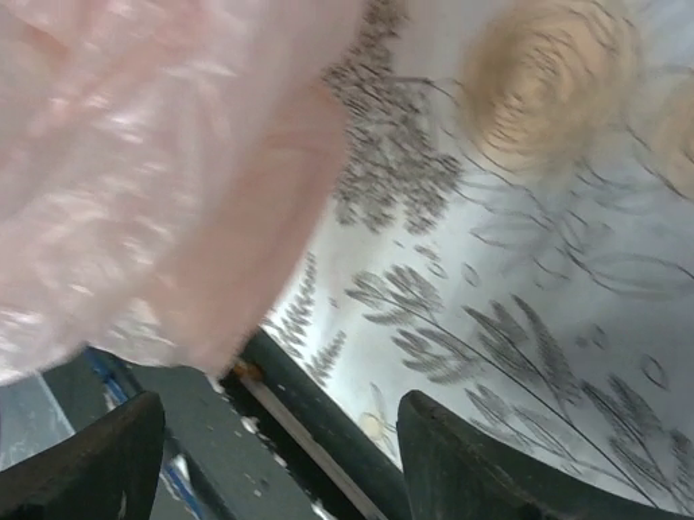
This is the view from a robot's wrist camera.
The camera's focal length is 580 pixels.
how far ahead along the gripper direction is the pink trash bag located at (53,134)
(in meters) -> 0.042 m
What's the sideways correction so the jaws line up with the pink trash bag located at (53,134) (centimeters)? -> 5.4 cm left
